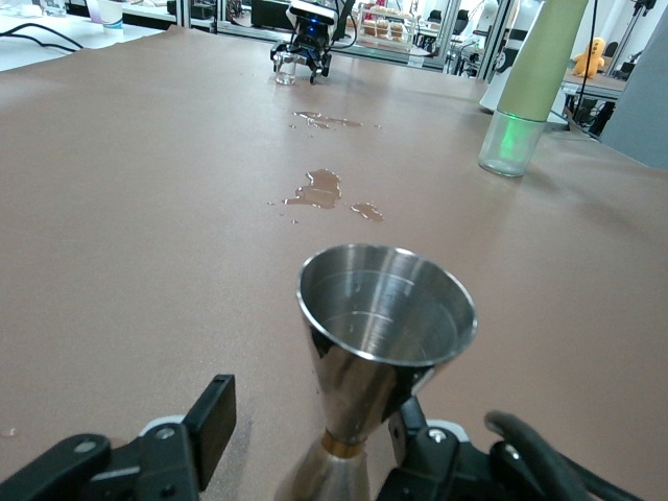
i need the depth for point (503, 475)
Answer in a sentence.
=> It's 10 cm away.
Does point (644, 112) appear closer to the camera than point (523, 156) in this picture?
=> Nope.
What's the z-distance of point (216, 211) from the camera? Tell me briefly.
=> 37 cm or so.
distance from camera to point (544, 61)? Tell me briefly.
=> 52 cm or so.
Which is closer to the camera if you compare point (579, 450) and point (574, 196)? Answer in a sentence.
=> Point (579, 450) is the nearer one.
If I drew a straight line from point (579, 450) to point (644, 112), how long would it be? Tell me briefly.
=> Around 184 cm.
